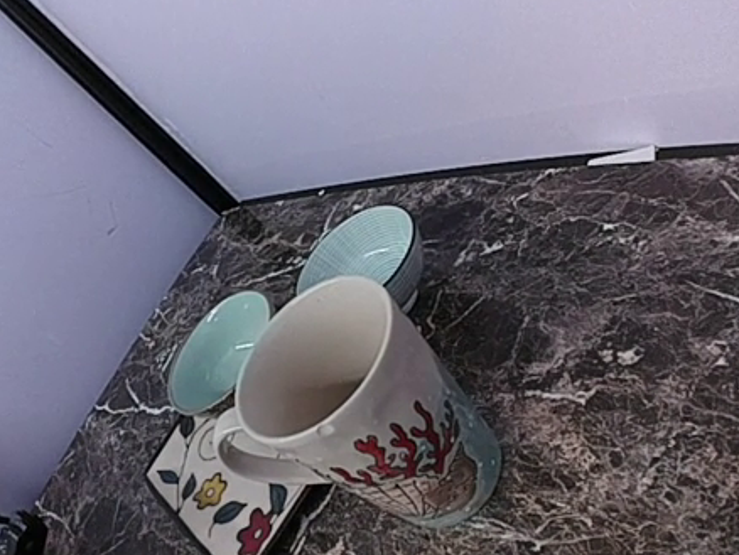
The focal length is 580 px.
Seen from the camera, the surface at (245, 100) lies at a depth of 66.4 cm.
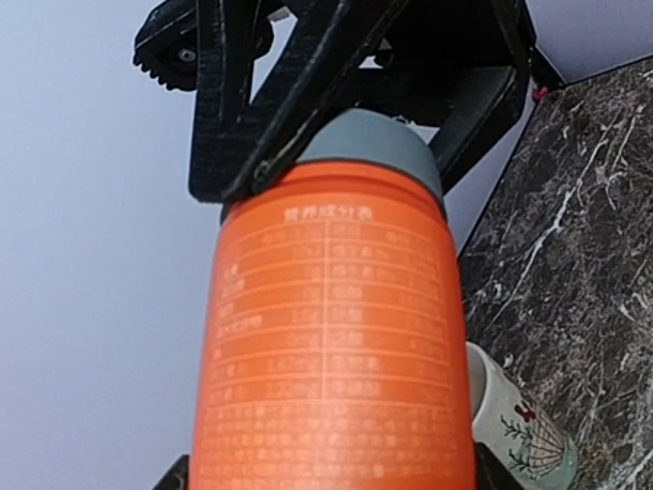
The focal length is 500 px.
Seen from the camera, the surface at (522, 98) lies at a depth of 14.2 cm.
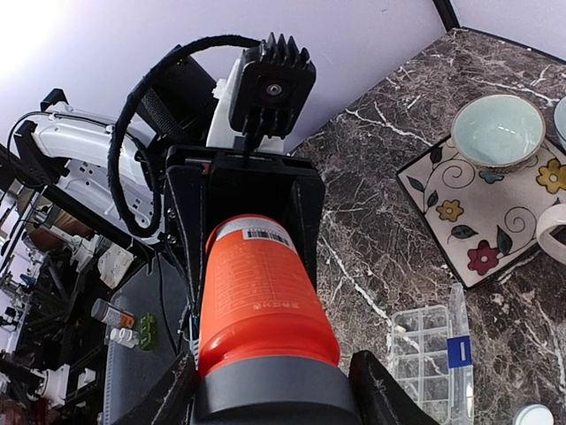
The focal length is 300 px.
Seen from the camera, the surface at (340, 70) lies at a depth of 60.7 cm.
